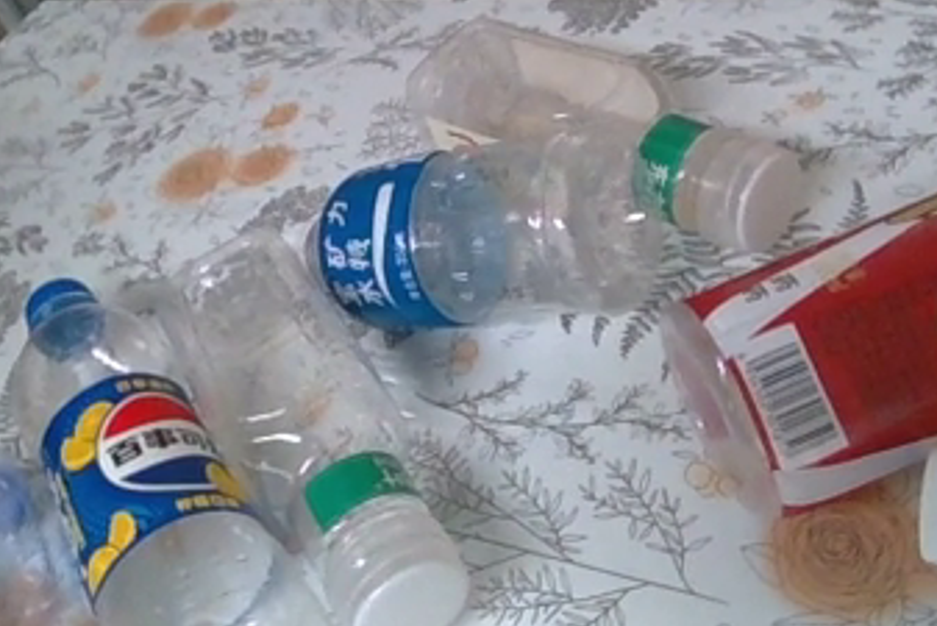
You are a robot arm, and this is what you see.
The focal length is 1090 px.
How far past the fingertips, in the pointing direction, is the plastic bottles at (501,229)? 26.7 centimetres.
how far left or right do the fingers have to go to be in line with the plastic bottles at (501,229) Right: 2.8 centimetres.
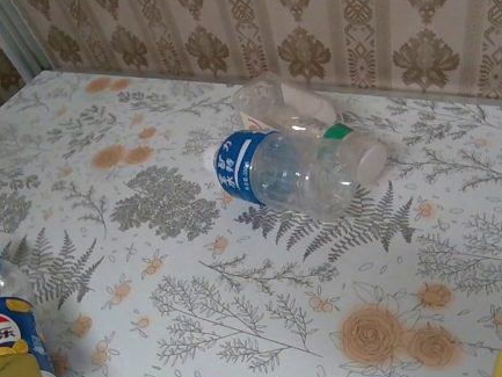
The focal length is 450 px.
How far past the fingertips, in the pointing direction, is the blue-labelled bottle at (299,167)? 26.7 centimetres.
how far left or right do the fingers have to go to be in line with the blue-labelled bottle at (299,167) Right: 3.1 centimetres.
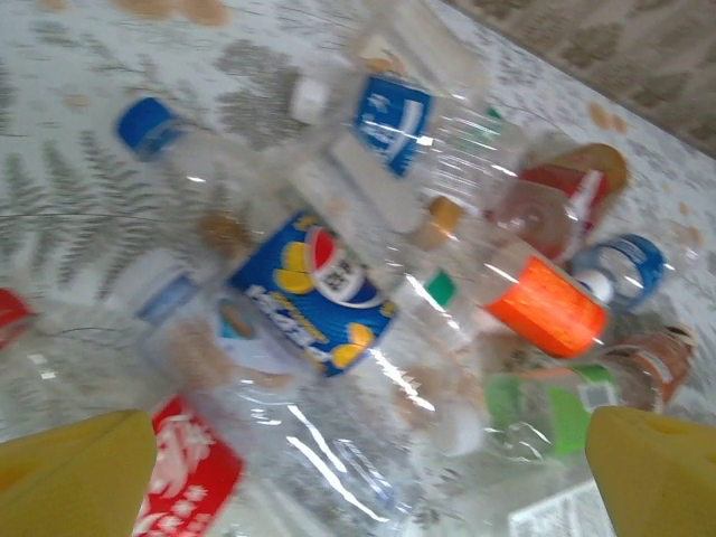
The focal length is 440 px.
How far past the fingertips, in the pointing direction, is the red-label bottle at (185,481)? 4.4 centimetres.
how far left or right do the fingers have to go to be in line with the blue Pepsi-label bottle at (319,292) Left: 2.3 centimetres.
